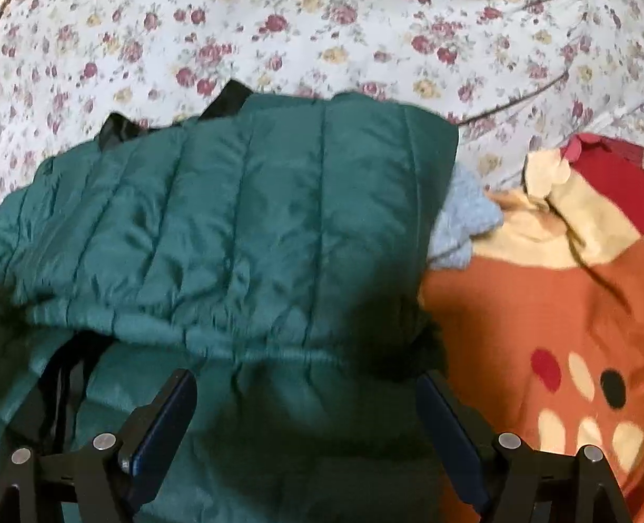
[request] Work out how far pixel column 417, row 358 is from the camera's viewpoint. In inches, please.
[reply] Approx. 6.2 in
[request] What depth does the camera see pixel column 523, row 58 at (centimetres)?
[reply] Approx. 26.0 cm
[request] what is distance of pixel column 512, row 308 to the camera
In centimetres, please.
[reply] Approx. 21.1 cm
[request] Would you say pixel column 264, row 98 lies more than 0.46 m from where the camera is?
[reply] No
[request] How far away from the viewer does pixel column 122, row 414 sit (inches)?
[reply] Approx. 5.4 in
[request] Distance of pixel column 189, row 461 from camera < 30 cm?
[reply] Yes
